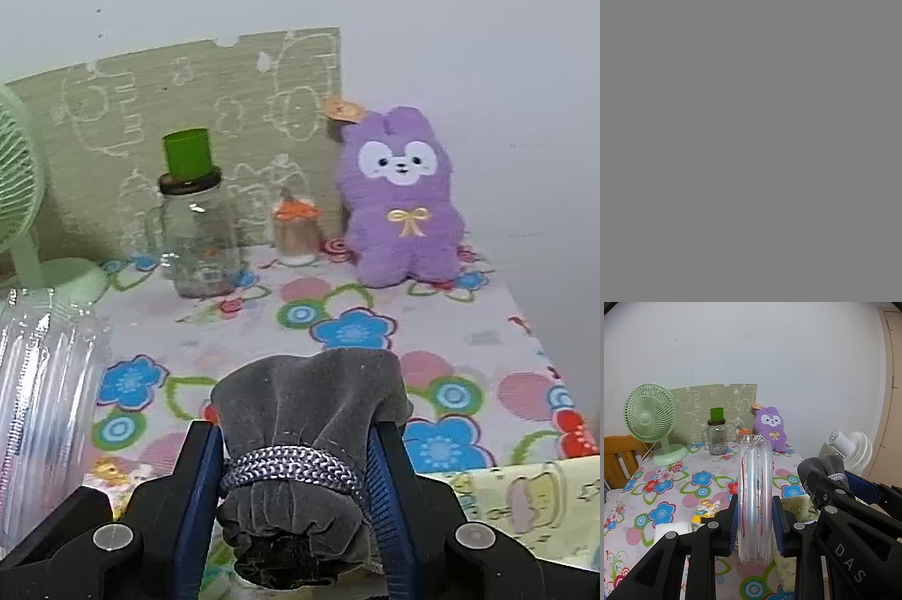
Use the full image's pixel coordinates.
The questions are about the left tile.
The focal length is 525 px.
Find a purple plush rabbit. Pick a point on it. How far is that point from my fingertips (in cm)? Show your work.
Where the fingertips would meet: pixel (297, 450), depth ≈ 12.9 cm
Purple plush rabbit: pixel (399, 208), depth ≈ 55.8 cm
Forward = object depth - fingertip depth = 55.8 - 12.9 = 42.9 cm
Right of the fingertips ≈ 11.6 cm
Down from the fingertips ≈ -14.3 cm
Total distance = √(forward² + right² + down²) = √(42.9² + 11.6² + (-14.3)²) = 46.7 cm
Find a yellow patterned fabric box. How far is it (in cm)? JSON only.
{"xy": [595, 497], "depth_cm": 22.3}
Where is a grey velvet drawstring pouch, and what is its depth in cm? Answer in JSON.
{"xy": [306, 446], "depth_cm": 10.7}
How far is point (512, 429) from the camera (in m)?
0.37
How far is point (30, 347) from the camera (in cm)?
12.8
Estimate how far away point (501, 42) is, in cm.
57.4
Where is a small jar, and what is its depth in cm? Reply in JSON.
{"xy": [295, 229], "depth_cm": 62.1}
